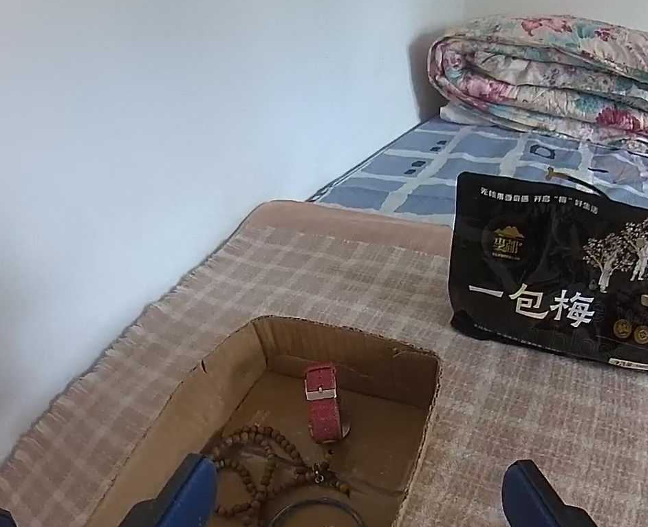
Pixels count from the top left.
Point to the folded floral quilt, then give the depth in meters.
[572, 78], 0.832 m
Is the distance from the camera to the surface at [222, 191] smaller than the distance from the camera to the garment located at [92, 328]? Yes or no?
no garment in view
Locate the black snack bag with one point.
[582, 284]
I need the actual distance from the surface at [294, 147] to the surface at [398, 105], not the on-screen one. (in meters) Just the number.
0.430
